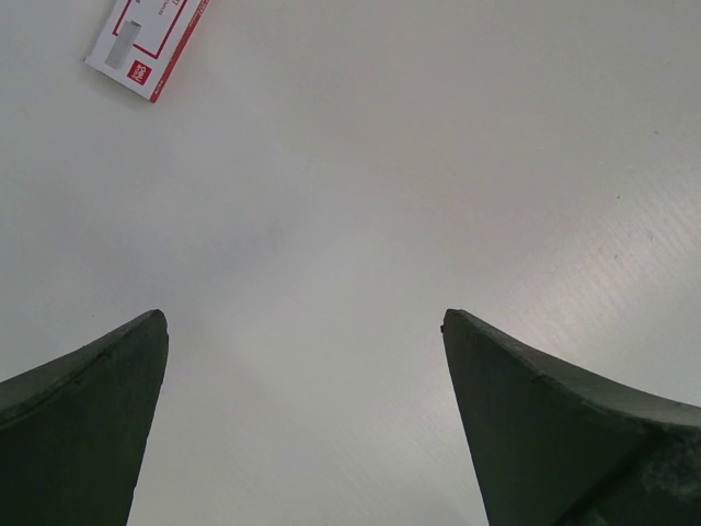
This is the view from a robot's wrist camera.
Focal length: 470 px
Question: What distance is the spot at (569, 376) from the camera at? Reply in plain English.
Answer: The spot at (569, 376) lies at roughly 95 millimetres from the camera.

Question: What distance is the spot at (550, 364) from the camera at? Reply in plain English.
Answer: The spot at (550, 364) lies at roughly 103 millimetres from the camera.

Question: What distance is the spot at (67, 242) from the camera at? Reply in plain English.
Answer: The spot at (67, 242) lies at roughly 255 millimetres from the camera.

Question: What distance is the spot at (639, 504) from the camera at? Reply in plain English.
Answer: The spot at (639, 504) lies at roughly 67 millimetres from the camera.

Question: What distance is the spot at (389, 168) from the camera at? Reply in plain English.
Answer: The spot at (389, 168) lies at roughly 258 millimetres from the camera.

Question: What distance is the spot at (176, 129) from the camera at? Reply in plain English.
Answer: The spot at (176, 129) lies at roughly 252 millimetres from the camera.

